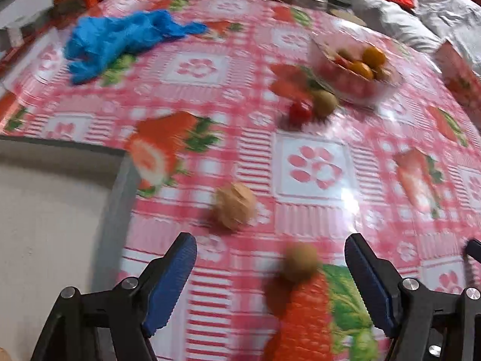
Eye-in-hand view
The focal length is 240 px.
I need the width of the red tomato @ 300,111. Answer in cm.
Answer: 2.2cm
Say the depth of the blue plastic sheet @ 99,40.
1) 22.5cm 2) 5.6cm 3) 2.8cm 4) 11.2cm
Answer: 1)
